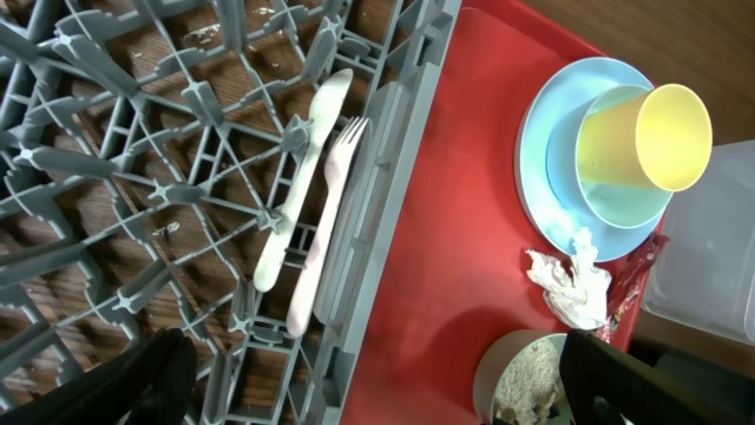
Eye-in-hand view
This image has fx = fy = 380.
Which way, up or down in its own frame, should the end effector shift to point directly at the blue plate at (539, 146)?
It's down in the gripper's frame.
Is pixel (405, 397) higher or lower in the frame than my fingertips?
In the frame, pixel (405, 397) appears lower than the fingertips.
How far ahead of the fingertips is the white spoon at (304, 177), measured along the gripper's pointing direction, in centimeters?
Around 16.8 centimeters forward.
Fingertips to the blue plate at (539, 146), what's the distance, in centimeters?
29.8 centimeters, roughly.
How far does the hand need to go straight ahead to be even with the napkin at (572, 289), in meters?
Roughly 0.202 meters ahead of the tips.
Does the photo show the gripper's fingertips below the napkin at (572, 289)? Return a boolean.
True.
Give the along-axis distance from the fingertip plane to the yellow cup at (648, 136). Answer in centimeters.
Approx. 20.3 centimeters.
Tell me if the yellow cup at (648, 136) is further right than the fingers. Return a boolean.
True
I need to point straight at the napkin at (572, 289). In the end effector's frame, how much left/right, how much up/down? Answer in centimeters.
Move the gripper 17.2 centimeters right and 13.6 centimeters down.
